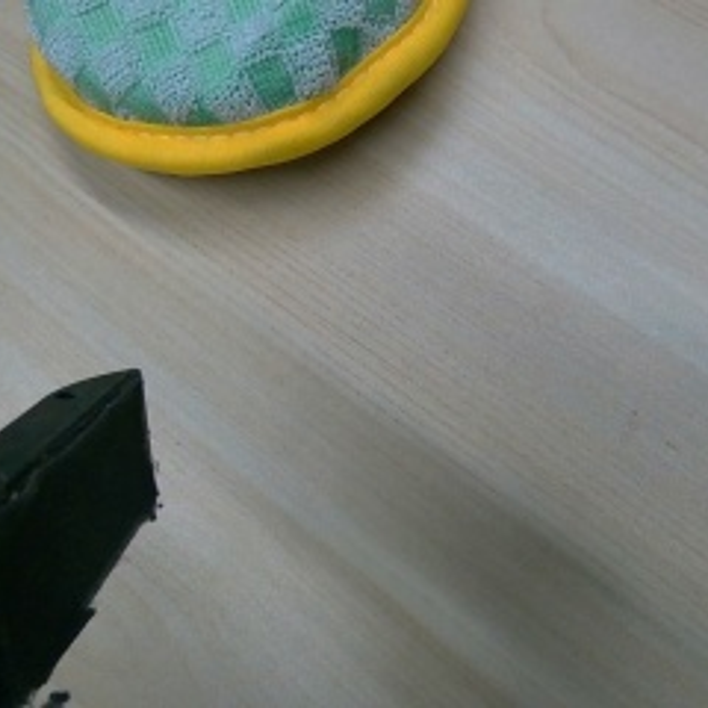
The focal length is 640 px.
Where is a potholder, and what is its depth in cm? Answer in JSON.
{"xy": [199, 87], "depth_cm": 13.4}
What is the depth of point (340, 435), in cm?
14.8
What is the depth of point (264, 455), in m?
0.149
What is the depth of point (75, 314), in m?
0.162
